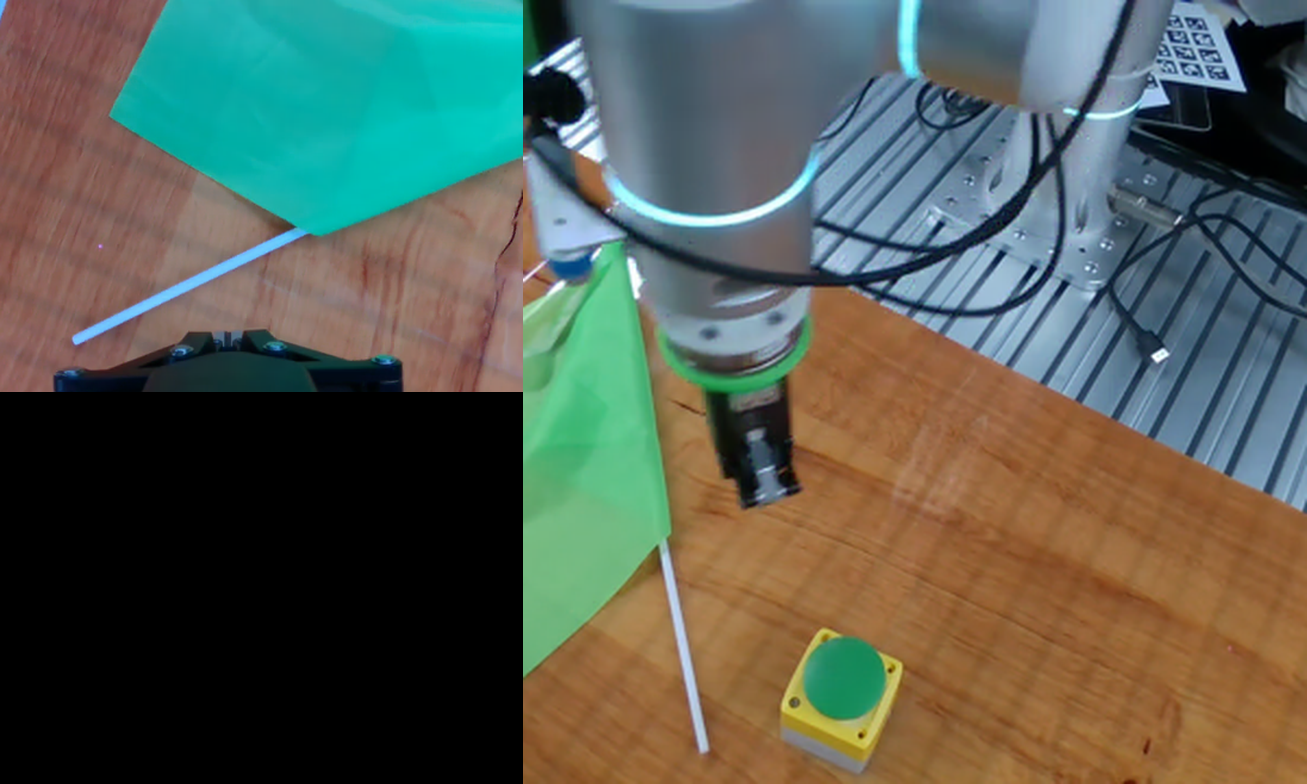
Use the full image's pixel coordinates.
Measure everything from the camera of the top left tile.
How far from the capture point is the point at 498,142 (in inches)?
14.35

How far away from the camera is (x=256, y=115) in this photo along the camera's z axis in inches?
14.65

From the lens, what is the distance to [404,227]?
0.38 metres

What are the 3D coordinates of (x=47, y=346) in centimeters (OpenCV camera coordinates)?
(-15.5, 10.8, 38.1)

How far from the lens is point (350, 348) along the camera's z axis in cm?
38.8

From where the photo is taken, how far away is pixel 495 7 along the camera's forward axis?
36.8cm

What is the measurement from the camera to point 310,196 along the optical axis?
1.224ft

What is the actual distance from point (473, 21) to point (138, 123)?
0.763ft

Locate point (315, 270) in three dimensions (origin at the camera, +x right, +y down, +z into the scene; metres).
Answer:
(0.039, 0.053, 0.384)

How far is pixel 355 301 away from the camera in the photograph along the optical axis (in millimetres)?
387

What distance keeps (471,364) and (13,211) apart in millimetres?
343

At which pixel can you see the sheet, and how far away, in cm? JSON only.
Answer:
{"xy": [370, 99], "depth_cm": 37.0}

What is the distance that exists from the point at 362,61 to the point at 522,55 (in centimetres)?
10.0

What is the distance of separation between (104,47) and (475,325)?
1.067 feet

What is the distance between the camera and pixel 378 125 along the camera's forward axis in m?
0.37

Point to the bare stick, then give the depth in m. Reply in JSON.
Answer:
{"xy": [186, 286], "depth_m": 0.379}
